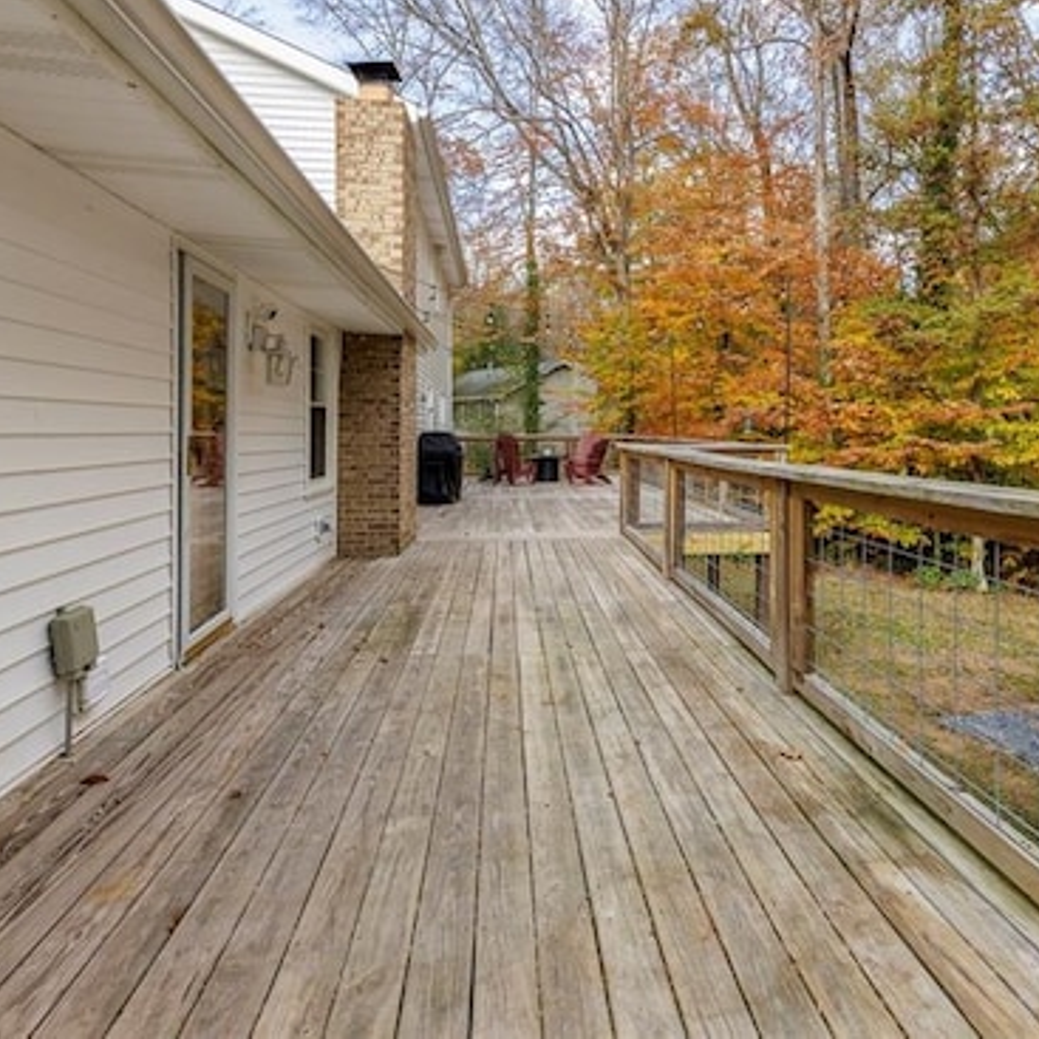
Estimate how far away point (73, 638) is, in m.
2.811
